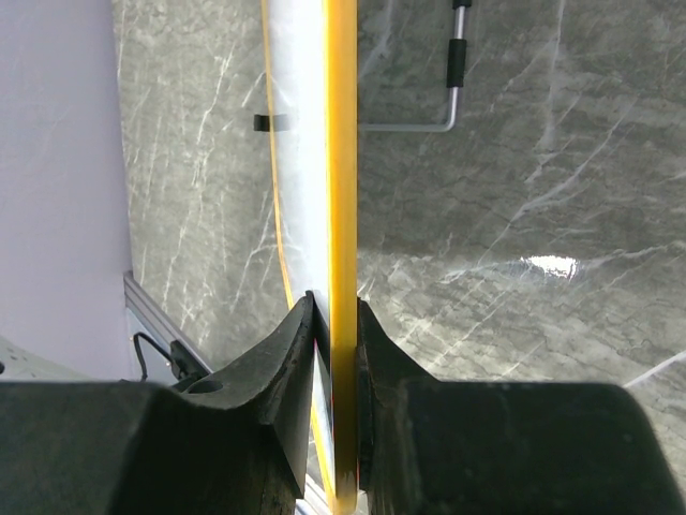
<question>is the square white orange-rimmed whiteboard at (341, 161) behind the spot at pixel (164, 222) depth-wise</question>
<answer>No</answer>
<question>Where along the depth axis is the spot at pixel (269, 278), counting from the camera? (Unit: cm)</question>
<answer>44.4 cm</answer>
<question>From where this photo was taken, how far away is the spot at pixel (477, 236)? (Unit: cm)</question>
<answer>26.9 cm</answer>
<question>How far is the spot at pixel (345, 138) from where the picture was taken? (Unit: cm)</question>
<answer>9.8 cm</answer>
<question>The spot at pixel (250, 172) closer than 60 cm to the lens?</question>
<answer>Yes</answer>
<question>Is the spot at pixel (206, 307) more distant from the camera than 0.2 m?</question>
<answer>Yes</answer>
